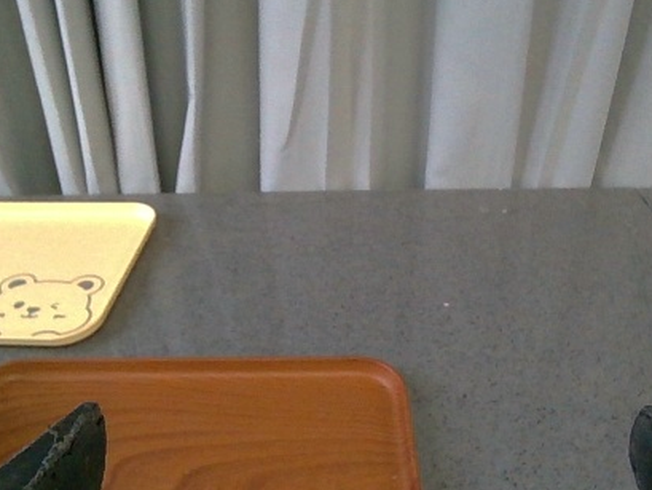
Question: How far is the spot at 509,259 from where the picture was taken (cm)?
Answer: 59.5

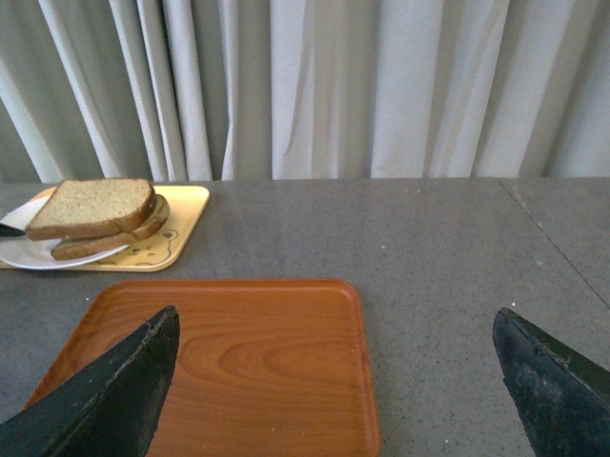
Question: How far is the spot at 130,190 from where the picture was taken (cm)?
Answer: 53.2

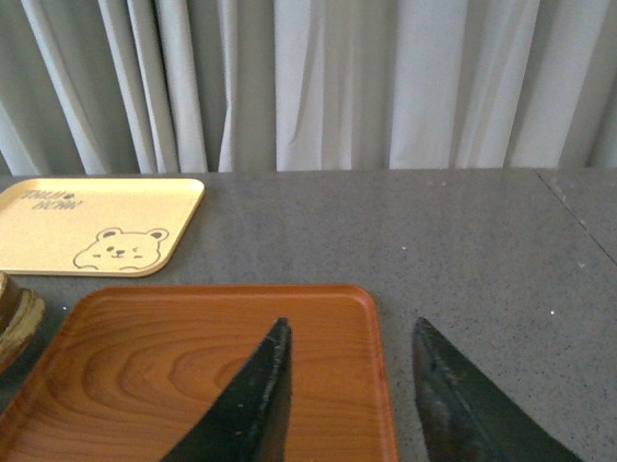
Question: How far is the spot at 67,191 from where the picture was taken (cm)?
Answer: 68.0

